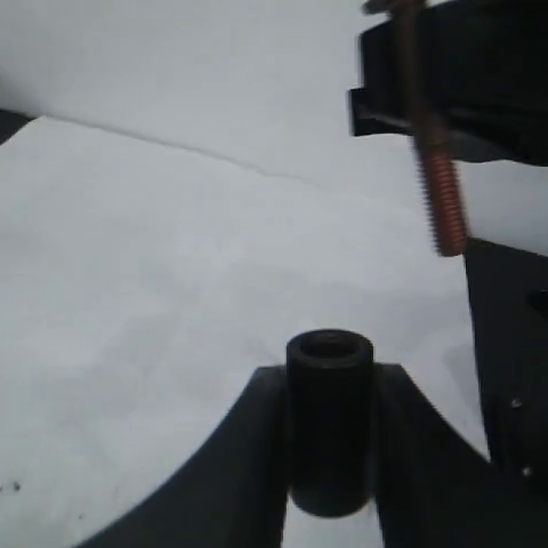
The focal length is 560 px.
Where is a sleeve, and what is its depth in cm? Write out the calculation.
Position in the image: (329, 440)
Endpoints: (328, 329), (337, 517)
Apparent size = sqrt((337 - 328)**2 + (517 - 329)**2) = 188 px
True size ~ 3.5 cm
Depth = focal length * true size / apparent size = 560 * 3.5 / 188 = 10.4 cm
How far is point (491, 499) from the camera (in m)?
0.070
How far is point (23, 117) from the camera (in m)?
0.792
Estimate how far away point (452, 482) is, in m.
0.074
